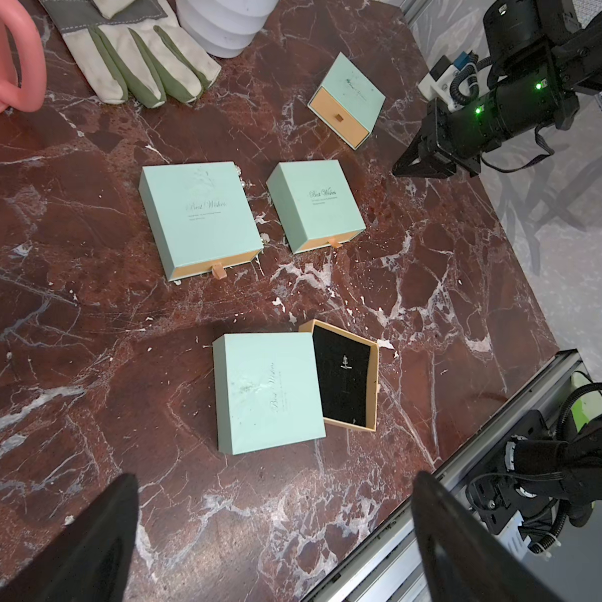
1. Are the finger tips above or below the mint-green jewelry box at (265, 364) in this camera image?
Below.
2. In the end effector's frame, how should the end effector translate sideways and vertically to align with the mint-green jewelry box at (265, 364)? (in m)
Left by 0.008 meters / down by 0.097 meters.
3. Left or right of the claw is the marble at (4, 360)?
Left.
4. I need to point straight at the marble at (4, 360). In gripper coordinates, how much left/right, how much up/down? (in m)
Left by 0.199 meters / down by 0.061 meters.
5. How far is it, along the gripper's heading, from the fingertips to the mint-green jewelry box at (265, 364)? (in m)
Around 0.183 meters.
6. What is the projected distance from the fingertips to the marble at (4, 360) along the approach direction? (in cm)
Around 14.0 centimeters.
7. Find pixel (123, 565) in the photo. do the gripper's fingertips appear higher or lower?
Higher.
